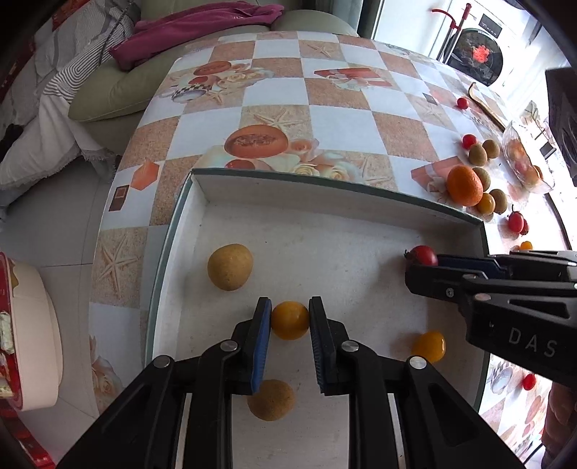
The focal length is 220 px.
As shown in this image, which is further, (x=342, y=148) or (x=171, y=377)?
(x=342, y=148)

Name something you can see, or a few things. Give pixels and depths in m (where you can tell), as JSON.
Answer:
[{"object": "yellow cherry tomato", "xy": [289, 320], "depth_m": 0.110}, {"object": "sofa", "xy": [119, 90]}, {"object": "red cherry tomato", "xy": [424, 255], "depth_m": 0.125}, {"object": "white shallow box", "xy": [325, 195], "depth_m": 0.132}]

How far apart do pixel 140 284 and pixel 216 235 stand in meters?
0.068

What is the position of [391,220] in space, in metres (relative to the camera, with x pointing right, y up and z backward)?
(0.070, 0.018, -0.143)

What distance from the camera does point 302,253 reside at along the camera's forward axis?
14.0 cm

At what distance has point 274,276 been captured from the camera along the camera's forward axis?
13.4cm

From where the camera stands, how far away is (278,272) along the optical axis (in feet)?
0.443

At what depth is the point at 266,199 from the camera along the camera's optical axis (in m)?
0.143

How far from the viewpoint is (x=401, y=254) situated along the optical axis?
0.142 meters

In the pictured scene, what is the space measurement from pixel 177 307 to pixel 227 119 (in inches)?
6.58

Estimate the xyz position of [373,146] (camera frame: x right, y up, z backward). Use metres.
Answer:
(0.073, 0.088, -0.174)

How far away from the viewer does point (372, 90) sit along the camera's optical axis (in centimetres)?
20.4

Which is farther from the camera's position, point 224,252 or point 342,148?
point 342,148

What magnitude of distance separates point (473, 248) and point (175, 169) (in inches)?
9.78

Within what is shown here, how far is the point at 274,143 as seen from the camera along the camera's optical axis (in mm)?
169

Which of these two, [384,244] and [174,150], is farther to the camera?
[174,150]

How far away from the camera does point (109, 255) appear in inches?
5.35
